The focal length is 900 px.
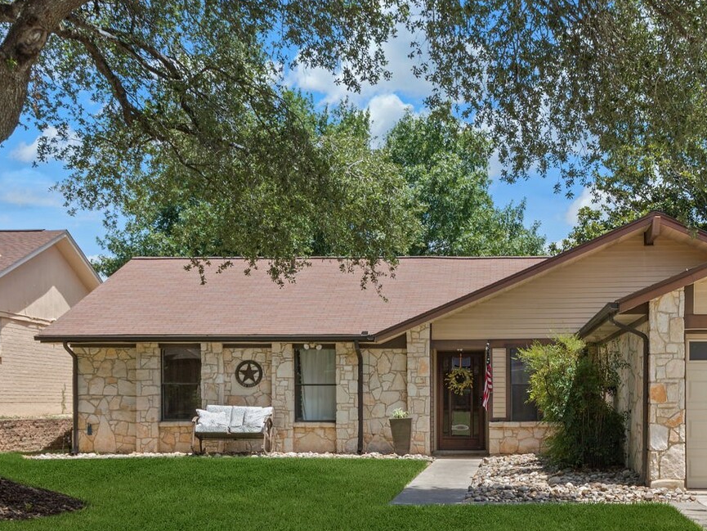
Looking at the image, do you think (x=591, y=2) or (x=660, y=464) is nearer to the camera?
(x=591, y=2)

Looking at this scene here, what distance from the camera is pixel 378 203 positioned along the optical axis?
13432 mm

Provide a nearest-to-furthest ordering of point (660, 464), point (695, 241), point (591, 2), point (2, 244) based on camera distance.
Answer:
point (591, 2), point (660, 464), point (695, 241), point (2, 244)

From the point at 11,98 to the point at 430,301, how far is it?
11.6 metres

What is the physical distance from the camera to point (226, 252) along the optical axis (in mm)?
14487

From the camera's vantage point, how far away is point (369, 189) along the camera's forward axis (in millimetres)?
13463

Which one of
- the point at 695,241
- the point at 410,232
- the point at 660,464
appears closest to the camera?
the point at 660,464

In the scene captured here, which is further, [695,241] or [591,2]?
[695,241]

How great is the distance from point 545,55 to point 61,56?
7.50 m

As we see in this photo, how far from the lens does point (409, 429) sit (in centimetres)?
1824

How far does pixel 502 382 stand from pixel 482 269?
527 cm

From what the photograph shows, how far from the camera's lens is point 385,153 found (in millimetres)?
15735

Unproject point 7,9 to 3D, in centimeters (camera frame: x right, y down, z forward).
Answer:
(-416, -311, 1201)

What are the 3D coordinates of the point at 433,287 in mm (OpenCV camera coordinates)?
(1933, 531, 21546)

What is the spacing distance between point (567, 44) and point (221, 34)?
520 centimetres

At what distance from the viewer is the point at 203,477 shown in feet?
44.4

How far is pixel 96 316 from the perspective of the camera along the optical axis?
68.4ft

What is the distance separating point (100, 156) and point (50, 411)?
1487cm

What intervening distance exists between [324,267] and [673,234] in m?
9.14

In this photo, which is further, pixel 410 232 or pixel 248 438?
pixel 248 438

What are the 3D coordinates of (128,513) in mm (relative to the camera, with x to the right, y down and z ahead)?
(-2463, 2764, 10368)

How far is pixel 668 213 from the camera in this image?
27427 millimetres

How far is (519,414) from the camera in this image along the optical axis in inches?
706
